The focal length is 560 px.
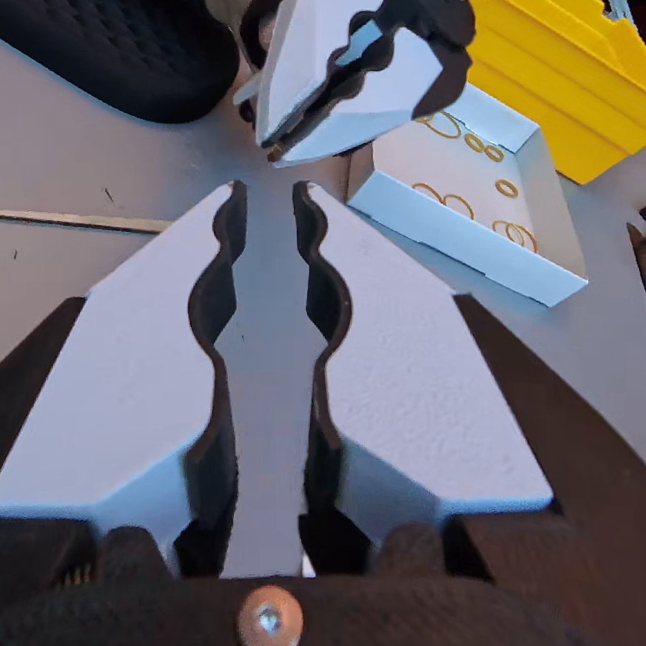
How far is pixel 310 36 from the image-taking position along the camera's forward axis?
0.537ft

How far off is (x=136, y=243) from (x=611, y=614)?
0.231 metres

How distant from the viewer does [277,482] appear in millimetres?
233

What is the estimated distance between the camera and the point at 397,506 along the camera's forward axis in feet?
0.235

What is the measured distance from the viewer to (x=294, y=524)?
0.229 m

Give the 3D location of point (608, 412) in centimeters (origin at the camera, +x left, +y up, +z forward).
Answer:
(-17.4, -5.1, 37.5)

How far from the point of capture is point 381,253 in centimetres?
10.6

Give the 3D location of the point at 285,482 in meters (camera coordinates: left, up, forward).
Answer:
(0.017, -0.061, 0.235)

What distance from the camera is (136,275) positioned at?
0.319 feet

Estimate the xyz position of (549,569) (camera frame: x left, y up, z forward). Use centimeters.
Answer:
(-2.3, -2.5, 6.4)

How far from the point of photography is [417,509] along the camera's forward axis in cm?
7.0

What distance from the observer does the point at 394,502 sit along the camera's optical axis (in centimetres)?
7.2

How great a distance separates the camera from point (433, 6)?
8.57 inches
